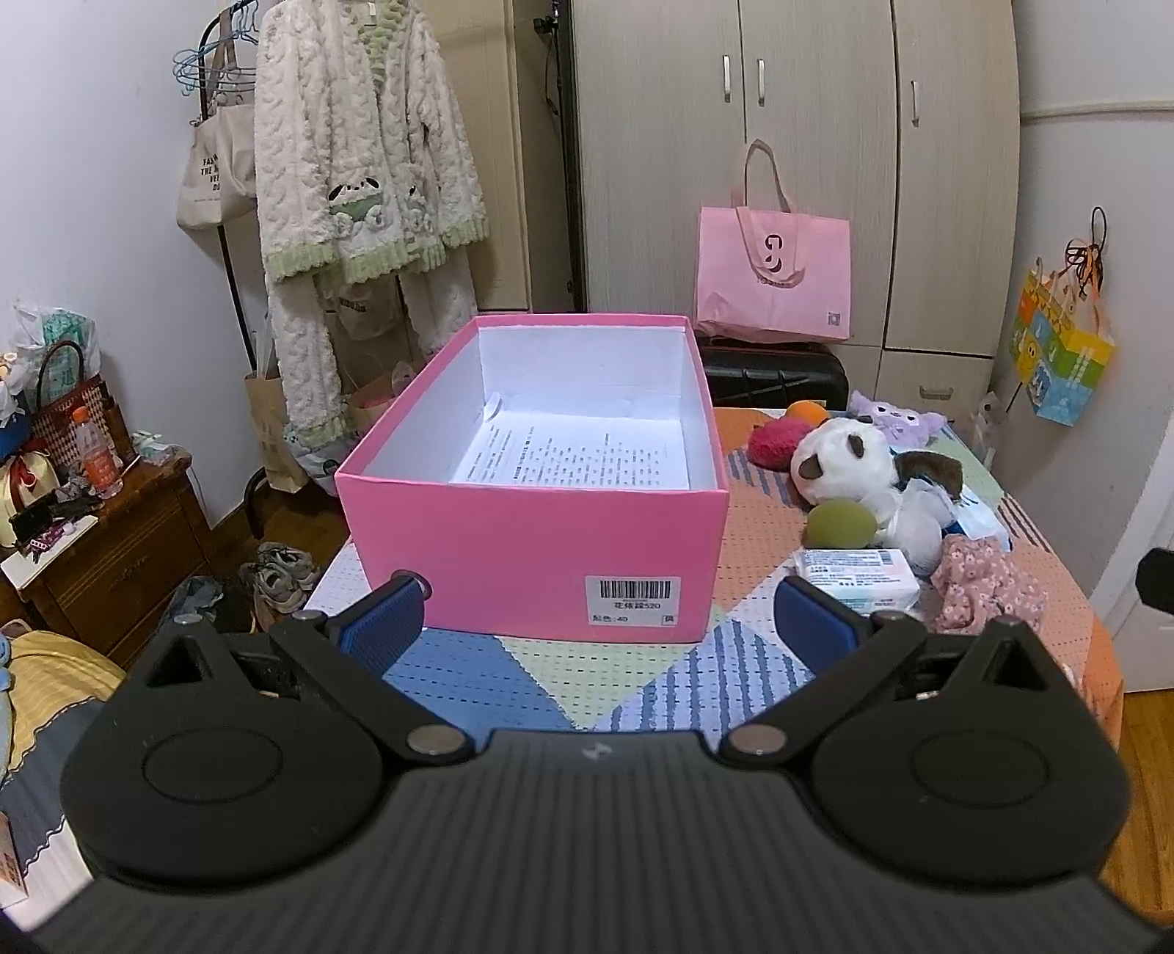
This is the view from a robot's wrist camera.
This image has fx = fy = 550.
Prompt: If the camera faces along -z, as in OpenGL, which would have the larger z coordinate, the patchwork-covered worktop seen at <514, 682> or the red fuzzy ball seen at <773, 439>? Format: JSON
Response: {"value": "the patchwork-covered worktop"}

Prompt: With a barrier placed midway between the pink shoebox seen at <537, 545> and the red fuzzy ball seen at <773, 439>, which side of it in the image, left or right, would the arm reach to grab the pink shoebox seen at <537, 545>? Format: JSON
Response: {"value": "left"}

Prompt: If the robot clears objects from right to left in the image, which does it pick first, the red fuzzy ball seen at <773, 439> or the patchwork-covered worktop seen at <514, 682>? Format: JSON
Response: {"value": "the red fuzzy ball"}

